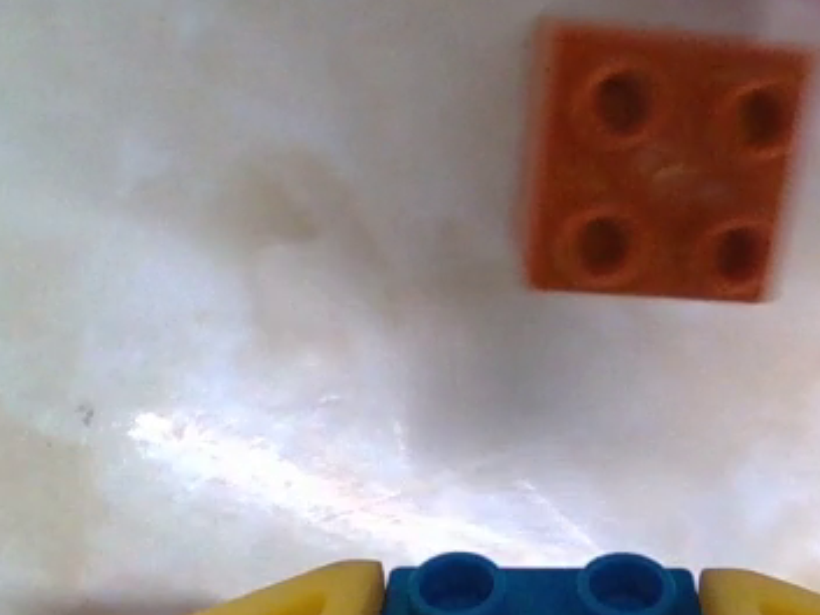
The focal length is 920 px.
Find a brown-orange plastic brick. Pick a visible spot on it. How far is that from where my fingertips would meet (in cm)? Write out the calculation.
Where the fingertips would meet: pixel (542, 614), depth: about 9.4 cm
Brown-orange plastic brick: pixel (660, 131), depth: about 10.3 cm
Ahead = object depth - fingertip depth = 10.3 - 9.4 = 0.9 cm
Right of the fingertips: about 1.3 cm
Down from the fingertips: about -5.1 cm
Distance = sqrt(ahead^2 + right^2 + down^2) = sqrt(0.9^2 + 1.3^2 + (-5.1)^2) = 5.3 cm
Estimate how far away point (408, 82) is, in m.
0.12
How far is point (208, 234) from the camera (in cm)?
12.2
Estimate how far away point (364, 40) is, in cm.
11.7
